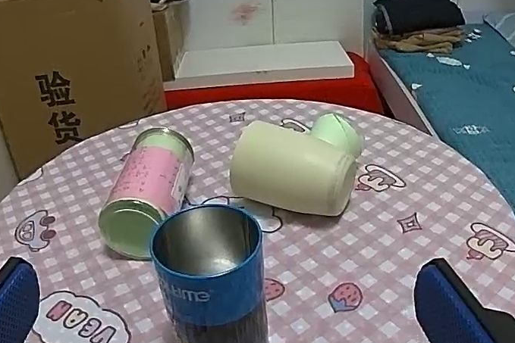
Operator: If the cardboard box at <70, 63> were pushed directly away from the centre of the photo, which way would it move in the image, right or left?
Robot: Left.
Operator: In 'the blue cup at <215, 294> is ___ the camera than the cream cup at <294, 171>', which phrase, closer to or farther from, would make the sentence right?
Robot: Closer to.
